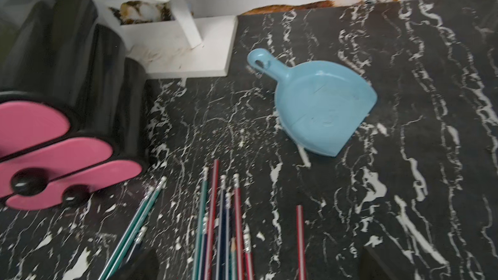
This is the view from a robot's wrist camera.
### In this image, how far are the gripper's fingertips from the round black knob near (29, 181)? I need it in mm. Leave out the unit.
288

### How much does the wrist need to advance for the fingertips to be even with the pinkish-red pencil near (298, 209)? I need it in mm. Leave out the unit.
140

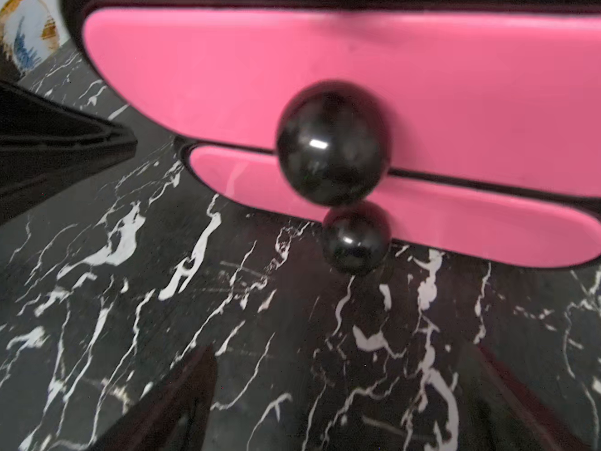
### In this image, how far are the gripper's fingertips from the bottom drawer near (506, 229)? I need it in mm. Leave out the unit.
73

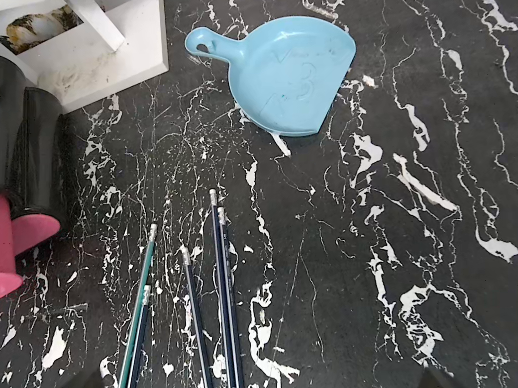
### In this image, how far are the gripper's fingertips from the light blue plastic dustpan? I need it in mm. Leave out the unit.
373

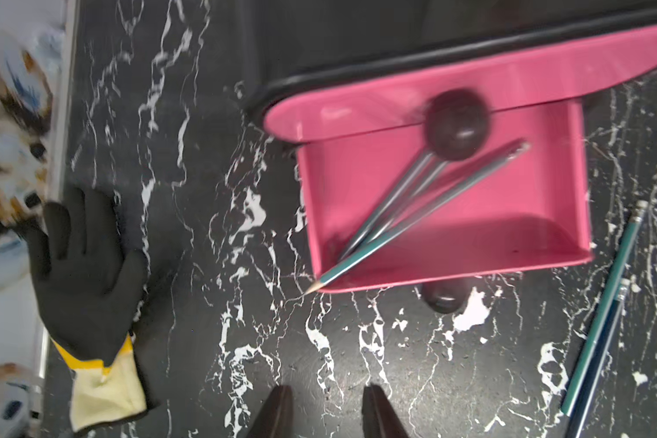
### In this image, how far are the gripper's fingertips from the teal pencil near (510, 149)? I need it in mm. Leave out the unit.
195

